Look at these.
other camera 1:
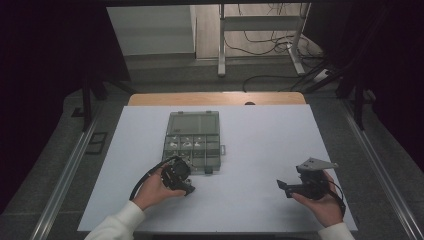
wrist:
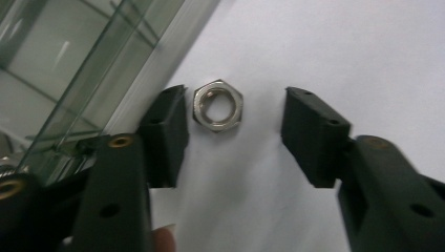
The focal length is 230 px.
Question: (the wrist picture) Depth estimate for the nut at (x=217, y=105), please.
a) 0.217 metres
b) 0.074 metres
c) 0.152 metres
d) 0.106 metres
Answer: d) 0.106 metres

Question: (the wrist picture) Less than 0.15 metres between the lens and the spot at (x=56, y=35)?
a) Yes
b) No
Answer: a) Yes

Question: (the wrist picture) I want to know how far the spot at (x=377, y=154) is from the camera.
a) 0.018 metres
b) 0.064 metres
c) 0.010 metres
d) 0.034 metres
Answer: b) 0.064 metres

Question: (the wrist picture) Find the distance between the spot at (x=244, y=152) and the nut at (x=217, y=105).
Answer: 0.025 metres

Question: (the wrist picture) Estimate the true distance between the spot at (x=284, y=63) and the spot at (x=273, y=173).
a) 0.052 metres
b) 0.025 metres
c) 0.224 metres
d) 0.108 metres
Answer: a) 0.052 metres

